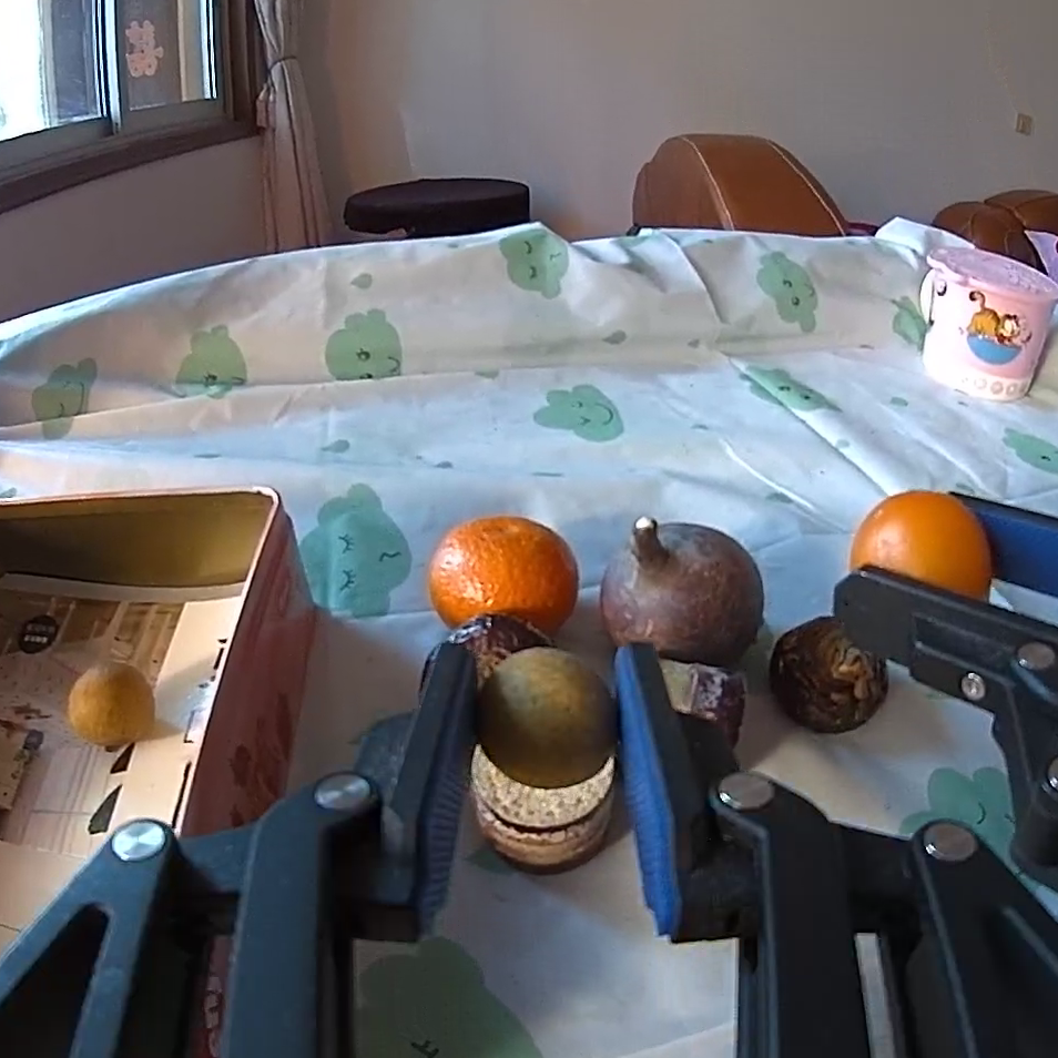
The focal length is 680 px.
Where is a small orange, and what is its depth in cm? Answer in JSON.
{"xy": [487, 566], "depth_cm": 19.9}
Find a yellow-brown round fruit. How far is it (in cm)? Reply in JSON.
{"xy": [542, 701], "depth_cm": 10.9}
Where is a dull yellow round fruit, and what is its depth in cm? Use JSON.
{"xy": [111, 705], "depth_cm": 15.6}
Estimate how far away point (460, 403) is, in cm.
35.6
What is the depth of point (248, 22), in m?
1.690
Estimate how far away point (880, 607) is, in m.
0.122
